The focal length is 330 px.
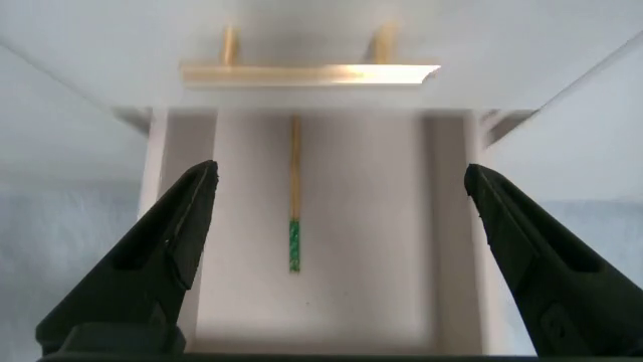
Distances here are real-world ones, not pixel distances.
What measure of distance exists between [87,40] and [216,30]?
0.090m

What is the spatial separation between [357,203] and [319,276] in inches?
4.47

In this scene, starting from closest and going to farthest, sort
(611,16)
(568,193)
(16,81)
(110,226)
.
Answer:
(611,16) < (16,81) < (568,193) < (110,226)

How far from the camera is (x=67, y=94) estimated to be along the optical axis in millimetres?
282

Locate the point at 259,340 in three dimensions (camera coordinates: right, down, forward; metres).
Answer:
(-0.083, 0.218, 0.446)

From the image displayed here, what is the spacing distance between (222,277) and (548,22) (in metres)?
0.446

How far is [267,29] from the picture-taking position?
203 mm

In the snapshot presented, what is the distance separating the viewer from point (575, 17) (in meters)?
0.189

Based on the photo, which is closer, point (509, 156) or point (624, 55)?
point (624, 55)

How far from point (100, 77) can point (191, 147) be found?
129 mm

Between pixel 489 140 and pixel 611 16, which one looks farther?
pixel 489 140

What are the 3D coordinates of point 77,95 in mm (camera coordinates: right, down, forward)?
(-212, -74, 284)

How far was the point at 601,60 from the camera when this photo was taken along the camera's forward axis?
226 mm

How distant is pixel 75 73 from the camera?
0.252 meters

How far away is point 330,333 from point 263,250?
143 millimetres

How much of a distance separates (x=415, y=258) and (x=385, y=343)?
118 mm

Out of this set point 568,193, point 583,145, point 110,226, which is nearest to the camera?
point 583,145

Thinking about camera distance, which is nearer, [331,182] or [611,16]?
[611,16]

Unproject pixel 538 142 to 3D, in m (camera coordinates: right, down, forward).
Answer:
(0.244, -0.042, 0.368)

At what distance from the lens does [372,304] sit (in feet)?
1.462

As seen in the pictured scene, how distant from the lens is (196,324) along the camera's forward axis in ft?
1.486

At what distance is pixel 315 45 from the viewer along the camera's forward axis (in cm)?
21.6

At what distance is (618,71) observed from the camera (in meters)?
0.239
